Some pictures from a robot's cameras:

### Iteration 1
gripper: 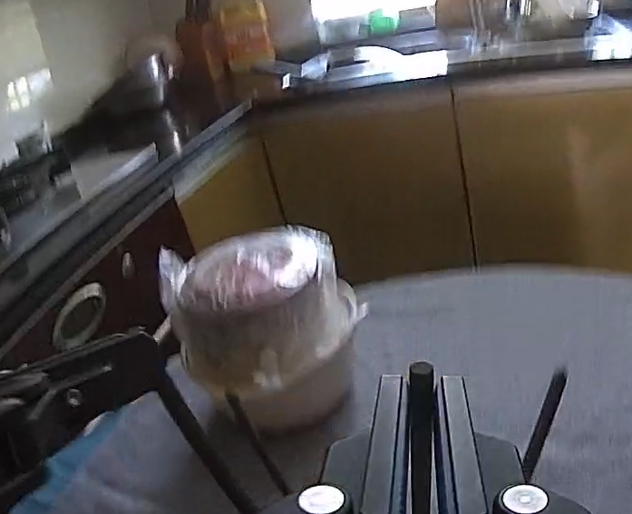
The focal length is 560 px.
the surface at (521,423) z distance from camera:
461 mm.

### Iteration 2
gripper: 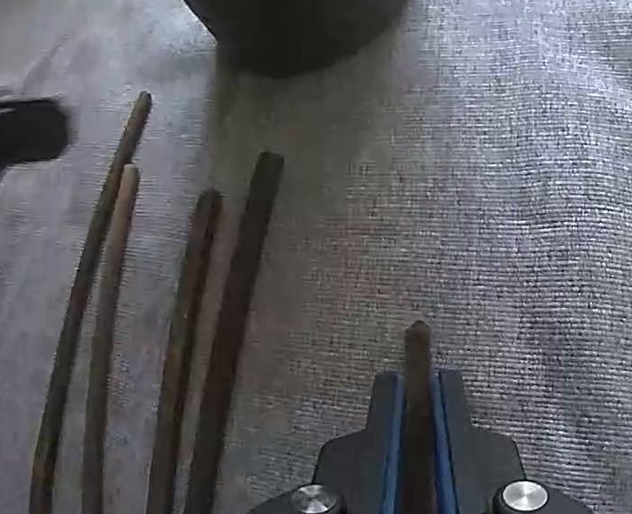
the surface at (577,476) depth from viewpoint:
108 mm.
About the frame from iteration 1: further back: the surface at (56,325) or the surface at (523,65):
The surface at (523,65).

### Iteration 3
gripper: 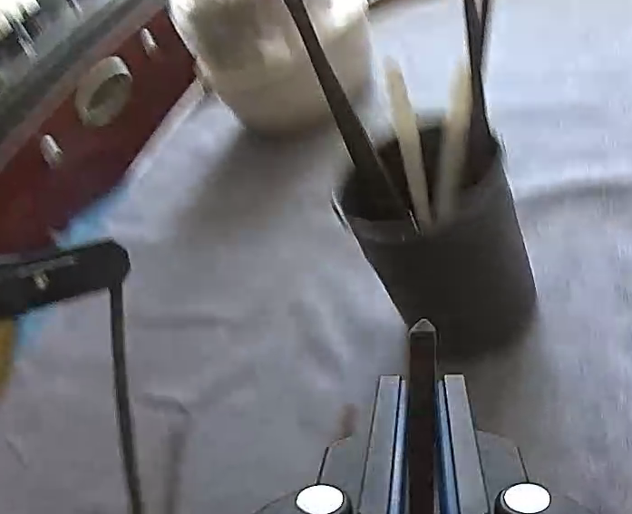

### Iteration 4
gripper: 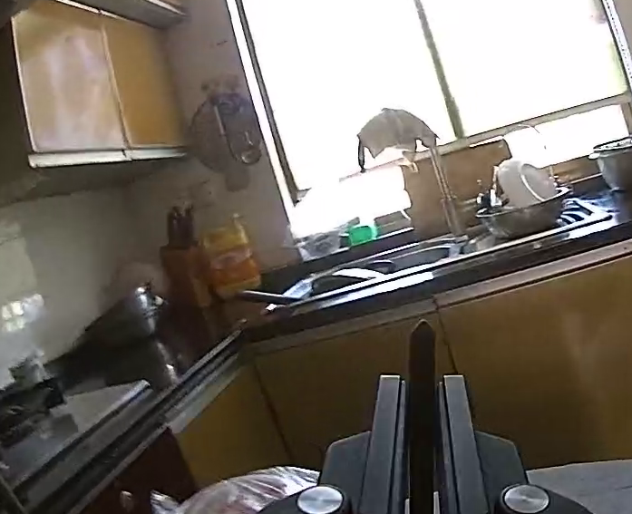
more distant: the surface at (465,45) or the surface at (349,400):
The surface at (465,45).
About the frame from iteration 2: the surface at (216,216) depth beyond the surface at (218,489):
26 mm.
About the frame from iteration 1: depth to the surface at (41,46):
1271 mm.
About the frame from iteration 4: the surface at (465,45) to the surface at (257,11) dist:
695 mm.
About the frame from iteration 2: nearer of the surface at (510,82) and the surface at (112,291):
The surface at (510,82).
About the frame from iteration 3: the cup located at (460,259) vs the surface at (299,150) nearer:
The cup located at (460,259).
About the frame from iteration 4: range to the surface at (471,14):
1551 mm.
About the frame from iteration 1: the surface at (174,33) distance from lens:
1702 mm.
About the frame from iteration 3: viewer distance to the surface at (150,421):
360 mm.
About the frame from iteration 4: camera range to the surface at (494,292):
1058 mm.
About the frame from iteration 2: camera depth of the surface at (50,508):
162 mm.
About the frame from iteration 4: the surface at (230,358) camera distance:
1139 mm.
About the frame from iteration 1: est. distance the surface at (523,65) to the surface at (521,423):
771 mm.
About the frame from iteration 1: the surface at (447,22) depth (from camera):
1445 mm.
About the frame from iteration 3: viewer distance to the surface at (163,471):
327 mm.
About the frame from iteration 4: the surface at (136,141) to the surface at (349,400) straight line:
897 mm.
